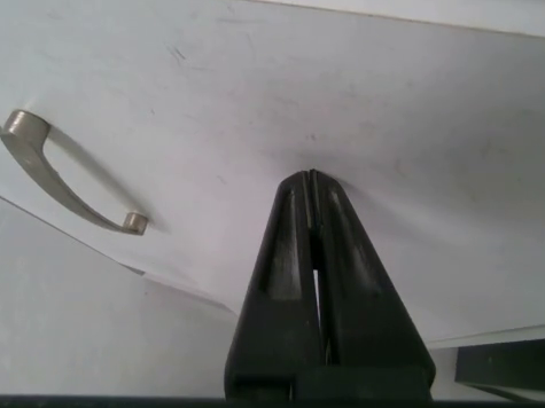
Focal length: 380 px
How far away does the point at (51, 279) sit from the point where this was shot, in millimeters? 893 mm.
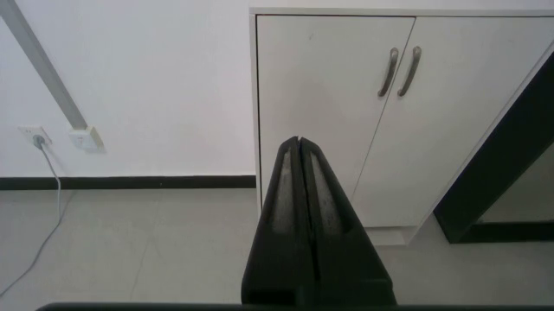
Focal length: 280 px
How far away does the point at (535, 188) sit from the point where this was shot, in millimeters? 788 mm.
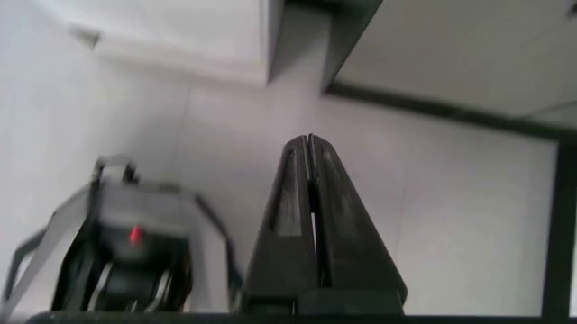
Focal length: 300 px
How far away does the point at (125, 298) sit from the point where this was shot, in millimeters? 895 mm.
